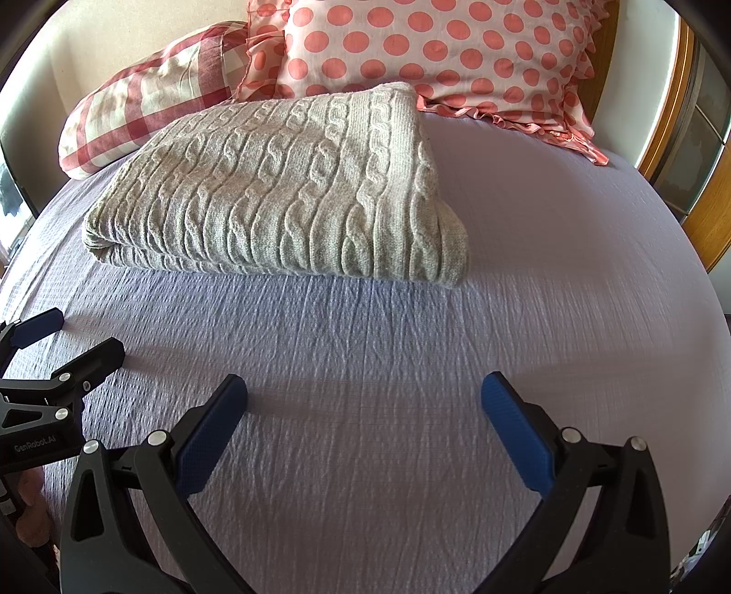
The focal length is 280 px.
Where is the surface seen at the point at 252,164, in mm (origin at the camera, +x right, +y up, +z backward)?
(-58, 69, -127)

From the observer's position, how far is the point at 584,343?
12.4cm

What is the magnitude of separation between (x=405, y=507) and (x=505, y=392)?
6.0cm

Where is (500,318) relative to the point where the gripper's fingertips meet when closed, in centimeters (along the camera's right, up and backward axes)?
(6.8, 2.6, -0.2)

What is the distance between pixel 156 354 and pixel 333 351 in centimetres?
9.8

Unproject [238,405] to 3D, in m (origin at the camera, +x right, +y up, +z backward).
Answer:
(-0.051, -0.044, -0.100)

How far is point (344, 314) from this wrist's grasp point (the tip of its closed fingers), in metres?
0.030

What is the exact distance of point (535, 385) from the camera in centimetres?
11.3

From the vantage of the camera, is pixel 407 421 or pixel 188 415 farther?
pixel 407 421

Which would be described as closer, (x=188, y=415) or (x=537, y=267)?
(x=188, y=415)

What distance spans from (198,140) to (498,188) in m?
0.220

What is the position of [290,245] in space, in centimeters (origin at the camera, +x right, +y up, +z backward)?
(-3.0, 2.1, -11.0)

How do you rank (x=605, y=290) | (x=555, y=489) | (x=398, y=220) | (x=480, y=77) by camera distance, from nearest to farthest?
1. (x=555, y=489)
2. (x=398, y=220)
3. (x=605, y=290)
4. (x=480, y=77)

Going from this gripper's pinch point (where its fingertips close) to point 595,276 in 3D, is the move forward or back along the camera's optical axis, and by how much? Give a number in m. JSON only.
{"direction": "forward", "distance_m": 0.022}

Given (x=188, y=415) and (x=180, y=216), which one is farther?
(x=180, y=216)

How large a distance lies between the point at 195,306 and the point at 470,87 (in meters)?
0.359

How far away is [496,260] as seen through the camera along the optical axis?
155mm

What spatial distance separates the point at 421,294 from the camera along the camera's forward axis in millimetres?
139

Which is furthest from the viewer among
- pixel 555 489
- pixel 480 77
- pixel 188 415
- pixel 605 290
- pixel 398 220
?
pixel 480 77

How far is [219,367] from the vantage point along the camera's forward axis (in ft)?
0.383

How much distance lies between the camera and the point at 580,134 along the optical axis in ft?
0.919

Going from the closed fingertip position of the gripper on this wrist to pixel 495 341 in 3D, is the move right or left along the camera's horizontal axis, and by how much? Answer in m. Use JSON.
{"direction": "right", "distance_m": 0.062}

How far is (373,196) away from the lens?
4.50 inches

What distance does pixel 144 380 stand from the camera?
110 mm

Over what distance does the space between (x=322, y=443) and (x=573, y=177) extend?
0.332 m

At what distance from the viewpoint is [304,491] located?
0.291 ft

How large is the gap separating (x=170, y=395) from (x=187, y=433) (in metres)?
0.059
